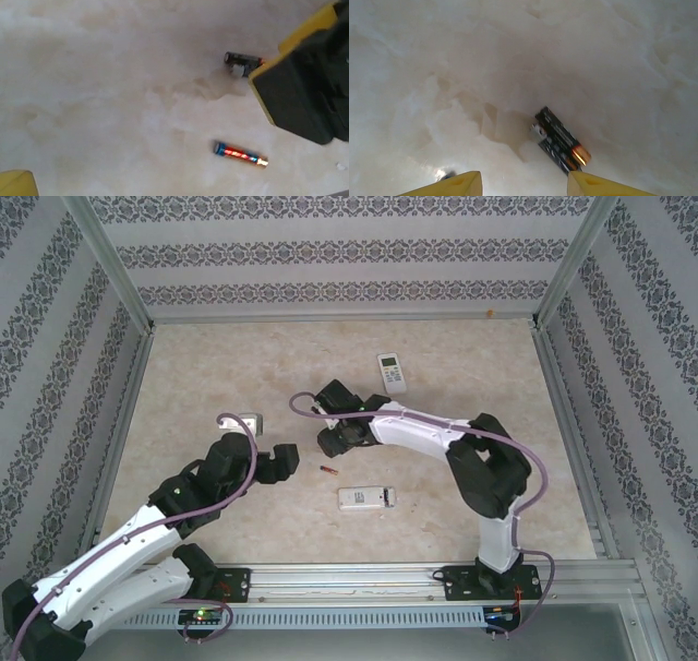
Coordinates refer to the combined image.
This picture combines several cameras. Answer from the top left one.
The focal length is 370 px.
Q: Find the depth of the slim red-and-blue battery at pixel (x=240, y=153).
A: 11.1 inches
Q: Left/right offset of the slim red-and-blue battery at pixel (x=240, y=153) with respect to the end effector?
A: Right 1.2 inches
